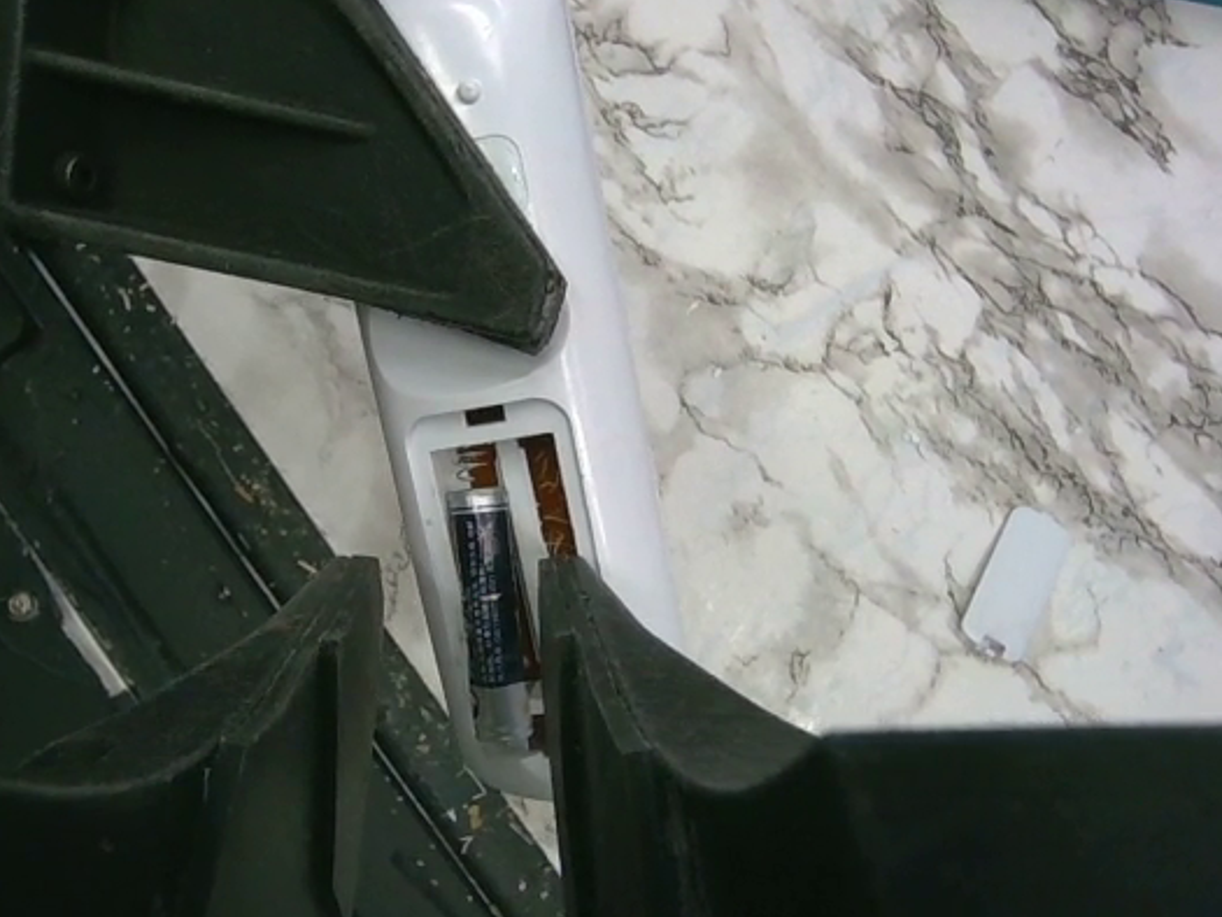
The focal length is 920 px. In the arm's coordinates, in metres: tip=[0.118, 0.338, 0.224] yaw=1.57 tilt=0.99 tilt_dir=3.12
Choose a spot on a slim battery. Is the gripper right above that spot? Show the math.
Slim battery: at (494, 603)
Going straight down, the gripper lands at: (460, 577)
Error right in the image ≈ 0.006 m
Error up in the image ≈ -0.005 m
Image right, in the arm's axes = (cos(yaw), sin(yaw)) = (cos(1.57), sin(1.57)) = (0.001, 1.000)
Image up, in the arm's axes = (-sin(yaw), cos(yaw)) = (-1.000, 0.001)
Move = error right × image right + error up × image up = 0.006 × (0.001, 1.000) + (-0.005) × (-1.000, 0.001) = (0.005, 0.006) m
Target = tip + move = (0.118, 0.338) + (0.005, 0.006) = (0.123, 0.344) m
Length of the move = √(0.005² + 0.006²) = 0.008 m
Lined up (within 0.02 m)? 0.008 < 0.02, so yes
